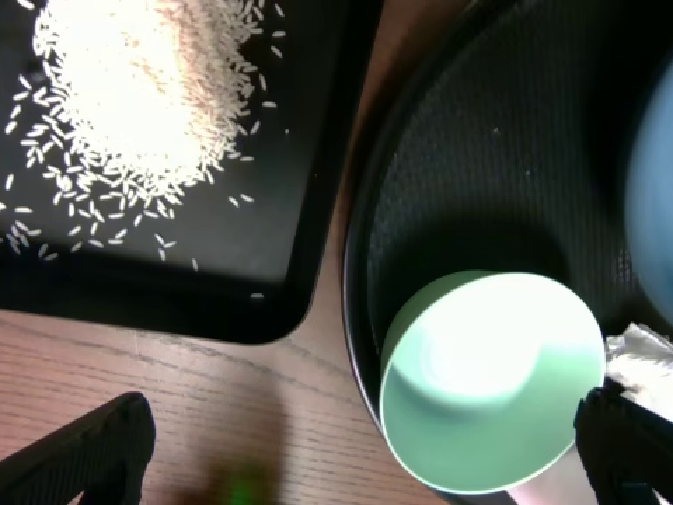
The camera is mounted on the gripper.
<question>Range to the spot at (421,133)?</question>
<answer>23.3 cm</answer>
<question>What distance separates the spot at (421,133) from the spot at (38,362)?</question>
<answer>22.8 cm</answer>
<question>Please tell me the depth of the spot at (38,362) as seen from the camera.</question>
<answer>24.0 cm</answer>
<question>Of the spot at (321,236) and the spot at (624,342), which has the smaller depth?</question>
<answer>the spot at (321,236)</answer>
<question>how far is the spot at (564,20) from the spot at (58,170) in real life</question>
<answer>25.9 cm</answer>
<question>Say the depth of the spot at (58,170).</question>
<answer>21.6 cm</answer>
